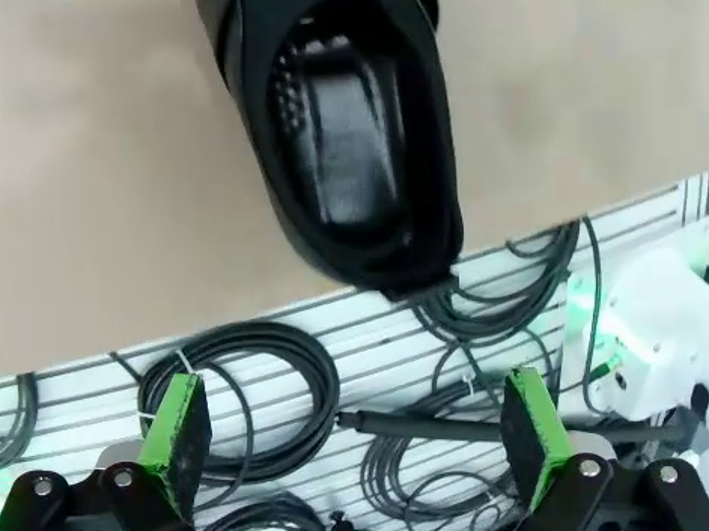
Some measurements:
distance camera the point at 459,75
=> around 258 mm
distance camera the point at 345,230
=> around 184 mm
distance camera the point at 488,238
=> around 304 mm
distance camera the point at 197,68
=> around 221 mm
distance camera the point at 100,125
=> around 217 mm
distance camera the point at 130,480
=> around 94 mm
